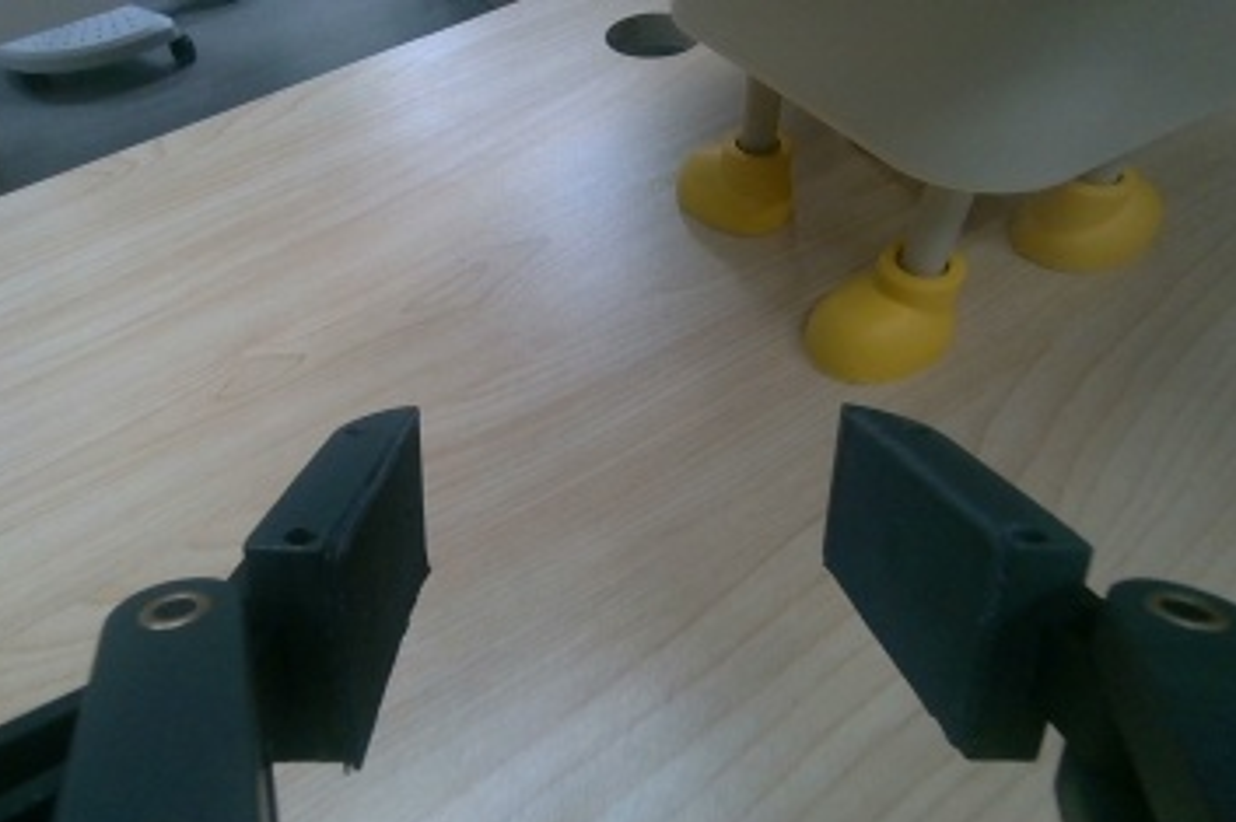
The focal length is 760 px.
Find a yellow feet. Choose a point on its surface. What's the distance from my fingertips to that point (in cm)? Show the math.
Where the fingertips would meet: pixel (616, 470), depth ~ 11.4 cm
Yellow feet: pixel (880, 323), depth ~ 22.5 cm
Forward = object depth - fingertip depth = 22.5 - 11.4 = 11.1 cm
Right of the fingertips ~ 8.8 cm
Down from the fingertips ~ -3.6 cm
Straight-line distance = sqrt(forward**2 + right**2 + down**2) = sqrt(11.1**2 + 8.8**2 + (-3.6)**2) = 14.6 cm
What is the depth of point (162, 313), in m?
0.283
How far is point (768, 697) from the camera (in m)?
0.178
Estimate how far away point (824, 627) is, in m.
0.187
